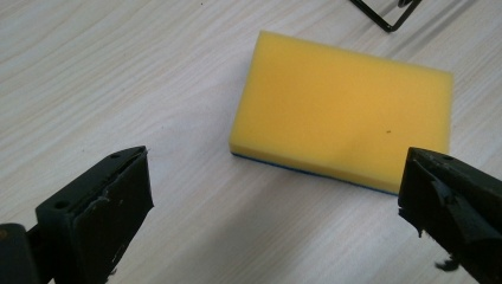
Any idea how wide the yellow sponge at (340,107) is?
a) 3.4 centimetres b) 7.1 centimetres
b
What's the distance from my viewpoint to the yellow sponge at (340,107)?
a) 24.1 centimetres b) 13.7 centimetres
b
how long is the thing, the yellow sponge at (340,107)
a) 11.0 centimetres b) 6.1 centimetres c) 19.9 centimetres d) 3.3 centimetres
a
